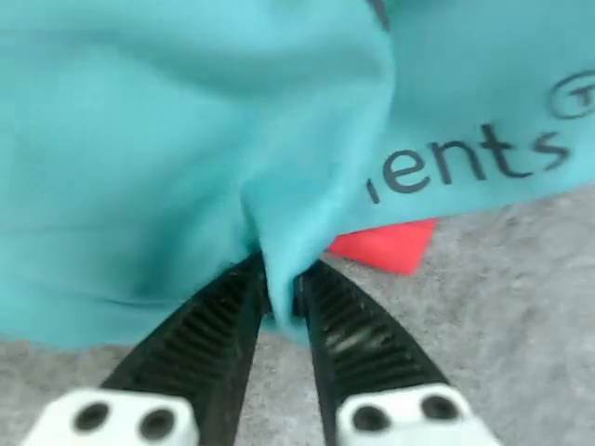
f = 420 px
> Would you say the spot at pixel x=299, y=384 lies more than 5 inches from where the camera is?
yep
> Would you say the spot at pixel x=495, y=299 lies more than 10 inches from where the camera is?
nope
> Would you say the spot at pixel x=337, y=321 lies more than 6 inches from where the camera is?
nope
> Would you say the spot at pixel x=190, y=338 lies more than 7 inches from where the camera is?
nope
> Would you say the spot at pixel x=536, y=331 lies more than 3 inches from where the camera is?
yep
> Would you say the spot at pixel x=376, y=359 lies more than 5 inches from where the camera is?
nope
